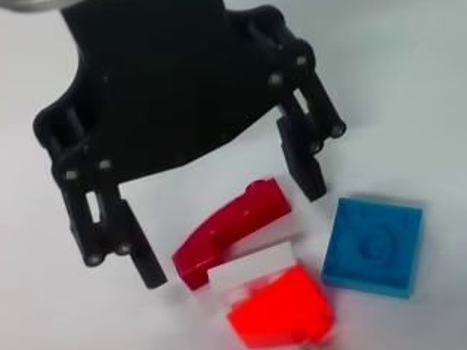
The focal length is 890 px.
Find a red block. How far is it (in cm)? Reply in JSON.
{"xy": [260, 206], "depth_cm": 33.2}
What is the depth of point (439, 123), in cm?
35.1
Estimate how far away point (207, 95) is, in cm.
24.8
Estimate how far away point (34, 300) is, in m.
0.34
